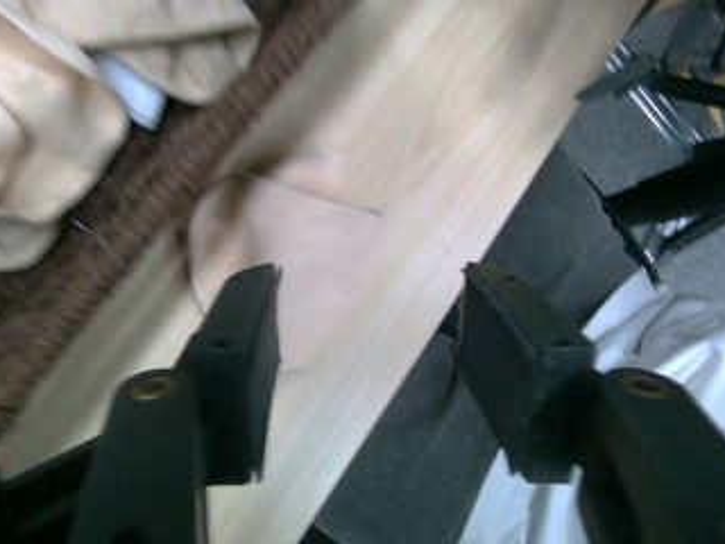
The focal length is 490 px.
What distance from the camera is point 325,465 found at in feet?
0.853

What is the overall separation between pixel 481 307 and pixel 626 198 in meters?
0.600

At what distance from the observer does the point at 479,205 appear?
30.1cm

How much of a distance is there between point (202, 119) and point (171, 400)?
0.472ft

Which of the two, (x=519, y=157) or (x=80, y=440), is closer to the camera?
(x=80, y=440)

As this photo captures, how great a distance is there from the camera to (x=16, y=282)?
19.1cm

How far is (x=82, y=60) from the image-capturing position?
176 mm

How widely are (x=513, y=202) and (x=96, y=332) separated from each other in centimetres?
24.5

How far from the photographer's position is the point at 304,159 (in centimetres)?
25.3

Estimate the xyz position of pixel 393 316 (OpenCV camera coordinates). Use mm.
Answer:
(16, 25, 277)

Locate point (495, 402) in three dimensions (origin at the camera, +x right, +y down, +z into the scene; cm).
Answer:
(2.4, 2.3, 9.0)

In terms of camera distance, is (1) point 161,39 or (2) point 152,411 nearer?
(2) point 152,411

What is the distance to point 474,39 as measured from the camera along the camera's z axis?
0.979ft

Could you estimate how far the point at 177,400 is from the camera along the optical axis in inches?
2.53

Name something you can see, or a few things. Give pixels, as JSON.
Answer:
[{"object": "basket wall", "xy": [150, 191]}]

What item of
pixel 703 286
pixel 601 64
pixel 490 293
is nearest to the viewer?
pixel 490 293

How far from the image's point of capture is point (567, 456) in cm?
8.0

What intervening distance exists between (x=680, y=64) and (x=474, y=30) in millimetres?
109
